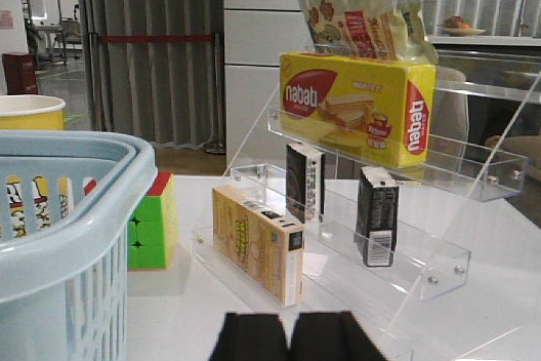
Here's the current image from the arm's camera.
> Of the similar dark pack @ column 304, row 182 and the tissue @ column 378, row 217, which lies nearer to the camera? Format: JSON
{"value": "tissue"}
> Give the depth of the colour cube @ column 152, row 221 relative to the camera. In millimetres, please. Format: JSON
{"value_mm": 552}
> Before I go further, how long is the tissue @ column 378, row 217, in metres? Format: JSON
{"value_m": 0.084}
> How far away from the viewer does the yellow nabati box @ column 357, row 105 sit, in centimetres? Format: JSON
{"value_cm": 48.6}
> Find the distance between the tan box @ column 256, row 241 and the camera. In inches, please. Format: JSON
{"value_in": 20.3}
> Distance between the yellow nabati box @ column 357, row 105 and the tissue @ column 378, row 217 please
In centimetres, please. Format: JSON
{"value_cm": 13.1}
